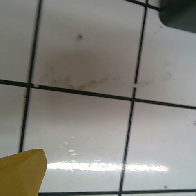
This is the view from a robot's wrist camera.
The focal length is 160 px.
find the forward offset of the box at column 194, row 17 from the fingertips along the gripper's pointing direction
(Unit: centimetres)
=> Roughly 9.9 centimetres.
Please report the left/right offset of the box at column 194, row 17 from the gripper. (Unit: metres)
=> Something like 0.067 metres right.
